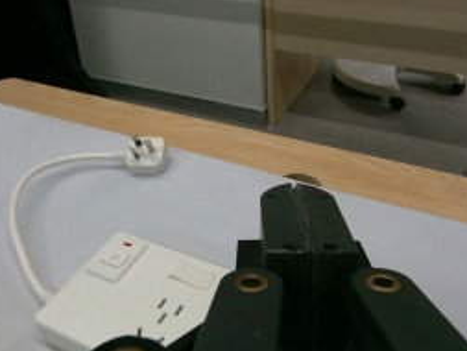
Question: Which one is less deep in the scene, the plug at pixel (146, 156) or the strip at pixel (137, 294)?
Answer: strip

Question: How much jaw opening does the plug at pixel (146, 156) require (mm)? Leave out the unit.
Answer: 41

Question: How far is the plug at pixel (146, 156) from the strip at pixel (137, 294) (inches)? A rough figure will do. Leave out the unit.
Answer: 7

